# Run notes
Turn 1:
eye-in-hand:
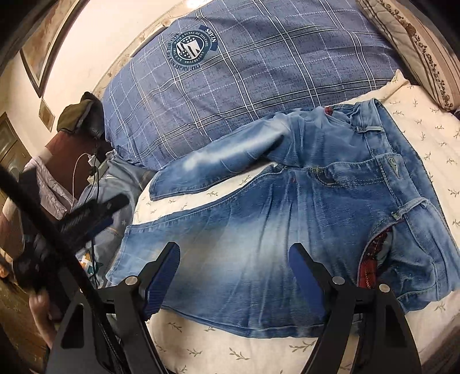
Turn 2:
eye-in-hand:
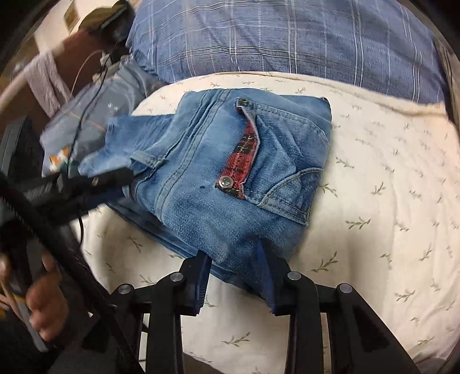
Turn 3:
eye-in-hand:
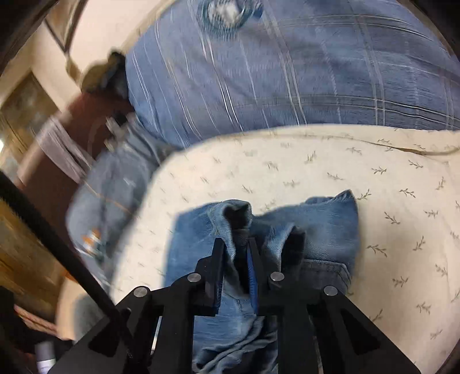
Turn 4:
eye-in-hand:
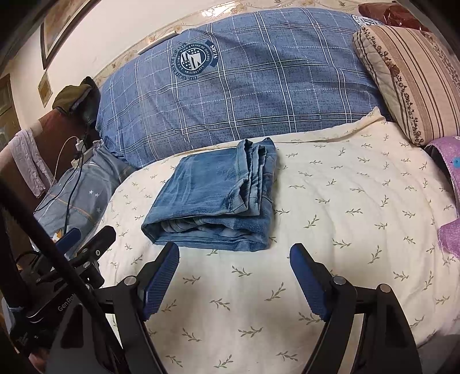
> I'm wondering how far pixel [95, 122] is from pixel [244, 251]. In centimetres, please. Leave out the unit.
100.6
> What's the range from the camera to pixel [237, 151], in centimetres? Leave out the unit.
27.9
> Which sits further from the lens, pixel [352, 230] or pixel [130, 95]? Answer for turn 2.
pixel [130, 95]
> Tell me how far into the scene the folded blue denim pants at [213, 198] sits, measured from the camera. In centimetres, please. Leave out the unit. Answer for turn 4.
22.9
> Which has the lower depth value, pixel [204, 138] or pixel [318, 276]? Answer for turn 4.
pixel [318, 276]
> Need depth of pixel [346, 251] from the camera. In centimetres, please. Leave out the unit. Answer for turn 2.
13.5
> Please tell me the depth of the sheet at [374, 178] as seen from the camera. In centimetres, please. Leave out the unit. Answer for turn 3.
18.6
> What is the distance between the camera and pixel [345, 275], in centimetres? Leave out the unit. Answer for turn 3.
12.6
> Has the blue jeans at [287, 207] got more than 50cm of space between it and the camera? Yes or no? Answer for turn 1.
No.
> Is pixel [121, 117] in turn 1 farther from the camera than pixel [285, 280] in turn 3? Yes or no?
Yes.
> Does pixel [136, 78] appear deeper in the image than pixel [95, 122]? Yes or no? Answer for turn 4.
No.
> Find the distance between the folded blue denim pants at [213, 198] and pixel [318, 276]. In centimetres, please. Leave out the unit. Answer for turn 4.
17.2
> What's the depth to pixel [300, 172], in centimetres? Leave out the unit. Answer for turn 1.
25.5
